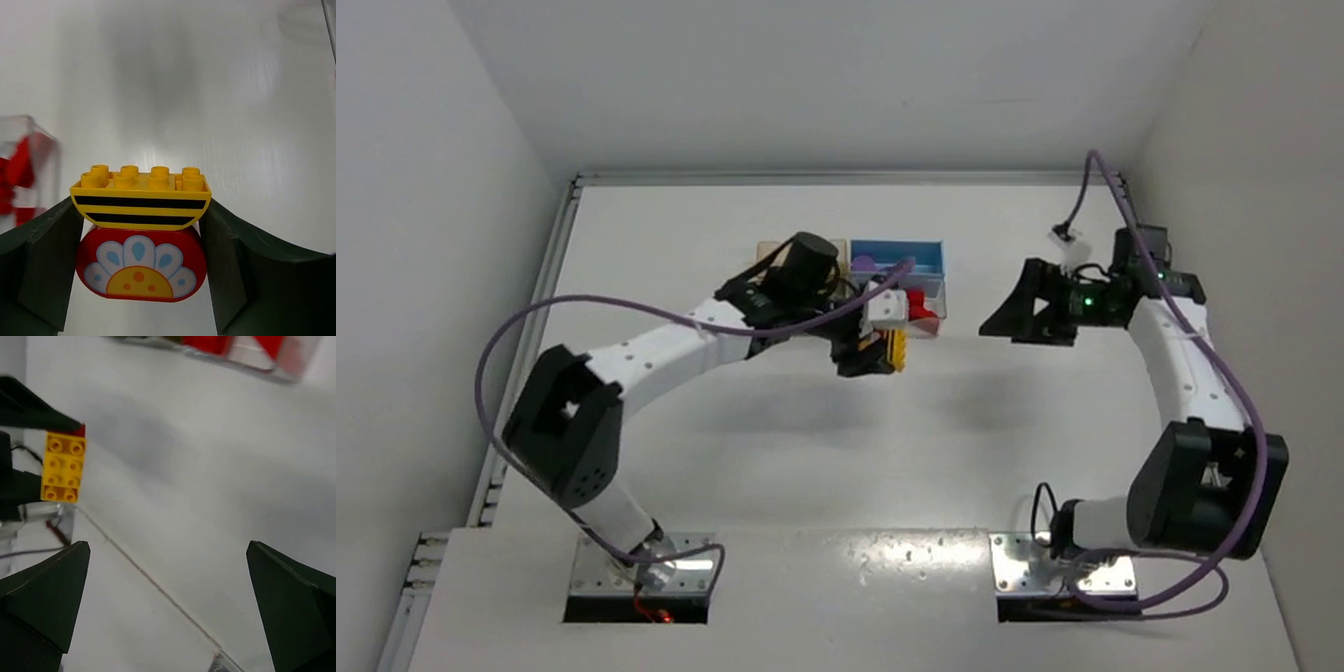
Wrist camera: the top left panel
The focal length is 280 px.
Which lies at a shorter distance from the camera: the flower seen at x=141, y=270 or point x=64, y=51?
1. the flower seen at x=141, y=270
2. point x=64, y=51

1. the flower seen at x=141, y=270

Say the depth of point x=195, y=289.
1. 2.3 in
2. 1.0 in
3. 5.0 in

3. 5.0 in

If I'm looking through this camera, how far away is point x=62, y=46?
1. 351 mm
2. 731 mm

1. 351 mm

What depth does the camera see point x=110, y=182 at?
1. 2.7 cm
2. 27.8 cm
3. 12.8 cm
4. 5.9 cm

3. 12.8 cm

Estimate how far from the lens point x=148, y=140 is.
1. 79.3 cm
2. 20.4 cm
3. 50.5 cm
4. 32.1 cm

4. 32.1 cm

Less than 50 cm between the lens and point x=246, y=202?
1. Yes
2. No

1. Yes

